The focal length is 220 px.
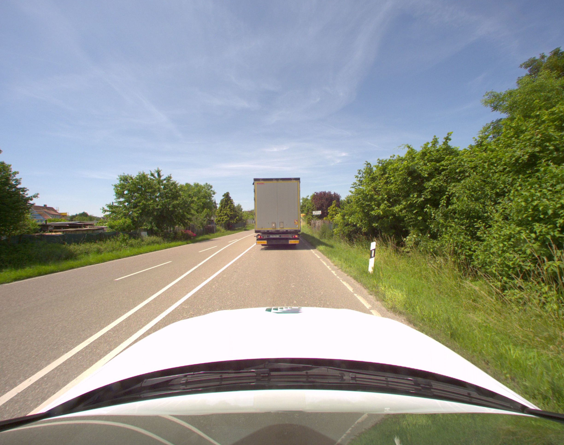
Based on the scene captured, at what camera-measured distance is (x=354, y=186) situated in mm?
9866

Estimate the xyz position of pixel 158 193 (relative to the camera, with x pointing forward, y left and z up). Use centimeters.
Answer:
(1950, 1089, 249)

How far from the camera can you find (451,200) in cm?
682

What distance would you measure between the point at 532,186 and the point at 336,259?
533 centimetres

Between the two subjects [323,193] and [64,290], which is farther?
[323,193]

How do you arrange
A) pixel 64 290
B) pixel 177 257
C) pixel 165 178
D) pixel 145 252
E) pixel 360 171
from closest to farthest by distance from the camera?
1. pixel 64 290
2. pixel 360 171
3. pixel 177 257
4. pixel 145 252
5. pixel 165 178

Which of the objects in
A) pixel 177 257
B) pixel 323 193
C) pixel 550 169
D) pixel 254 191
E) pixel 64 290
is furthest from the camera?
pixel 323 193

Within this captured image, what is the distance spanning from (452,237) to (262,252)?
7746mm

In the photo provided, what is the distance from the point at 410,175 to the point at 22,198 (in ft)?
52.0

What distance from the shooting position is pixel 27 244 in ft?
33.7

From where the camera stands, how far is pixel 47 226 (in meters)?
24.8

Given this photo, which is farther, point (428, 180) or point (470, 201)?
point (428, 180)

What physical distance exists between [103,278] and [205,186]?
56443 millimetres

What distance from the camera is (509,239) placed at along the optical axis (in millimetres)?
4412

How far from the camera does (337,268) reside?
7313mm

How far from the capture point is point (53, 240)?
11419 mm

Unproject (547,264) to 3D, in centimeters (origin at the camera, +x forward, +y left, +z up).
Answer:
(349, -411, -65)

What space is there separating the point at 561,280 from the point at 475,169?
3.41 m

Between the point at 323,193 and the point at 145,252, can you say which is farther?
the point at 323,193

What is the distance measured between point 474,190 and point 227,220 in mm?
39520

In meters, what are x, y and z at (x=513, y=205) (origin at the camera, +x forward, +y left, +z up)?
(4.13, -4.24, 0.31)

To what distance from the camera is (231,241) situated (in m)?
19.0

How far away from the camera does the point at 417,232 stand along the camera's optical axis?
7.74 metres
